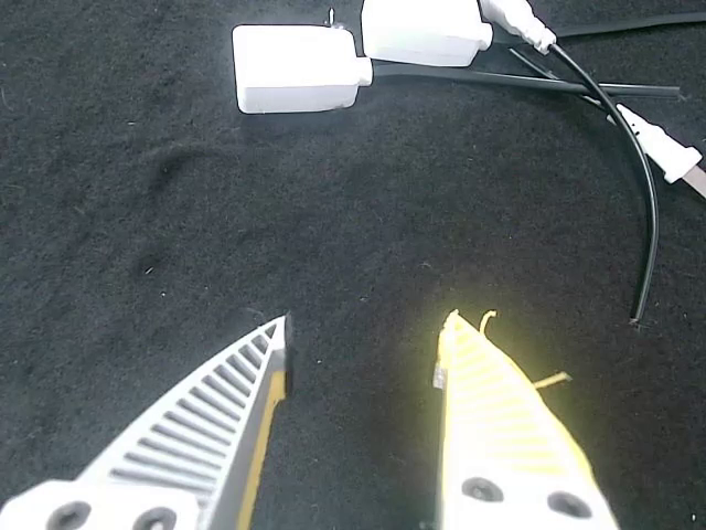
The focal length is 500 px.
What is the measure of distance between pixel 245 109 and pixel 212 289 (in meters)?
0.073

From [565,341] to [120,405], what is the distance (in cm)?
16.1

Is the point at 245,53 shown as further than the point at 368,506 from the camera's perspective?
Yes

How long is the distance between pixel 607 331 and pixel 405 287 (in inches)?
3.07

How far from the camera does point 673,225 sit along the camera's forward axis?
0.679 ft

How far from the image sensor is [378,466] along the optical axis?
0.171 m

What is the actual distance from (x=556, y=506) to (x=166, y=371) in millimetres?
137

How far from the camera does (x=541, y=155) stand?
213mm

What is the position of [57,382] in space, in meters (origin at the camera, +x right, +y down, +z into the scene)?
(-0.097, 0.043, 0.173)

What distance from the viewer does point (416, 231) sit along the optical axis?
7.80 inches

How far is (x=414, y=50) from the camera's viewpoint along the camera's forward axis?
8.23 inches

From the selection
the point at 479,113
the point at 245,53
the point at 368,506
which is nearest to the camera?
the point at 368,506

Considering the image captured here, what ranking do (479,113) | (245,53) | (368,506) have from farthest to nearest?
(479,113) → (245,53) → (368,506)

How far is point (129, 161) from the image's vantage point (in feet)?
0.652

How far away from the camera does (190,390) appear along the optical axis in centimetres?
10.4

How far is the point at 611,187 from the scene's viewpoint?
21.0 cm

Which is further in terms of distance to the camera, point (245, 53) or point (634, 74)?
point (634, 74)

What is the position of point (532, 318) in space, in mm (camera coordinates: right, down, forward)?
(73, 23, 191)

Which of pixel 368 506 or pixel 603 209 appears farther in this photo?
pixel 603 209

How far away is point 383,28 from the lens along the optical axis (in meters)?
0.203

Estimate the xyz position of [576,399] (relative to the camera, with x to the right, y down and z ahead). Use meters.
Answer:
(0.085, 0.052, 0.183)

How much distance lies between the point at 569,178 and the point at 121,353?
0.187 metres

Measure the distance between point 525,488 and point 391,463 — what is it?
4.01 inches
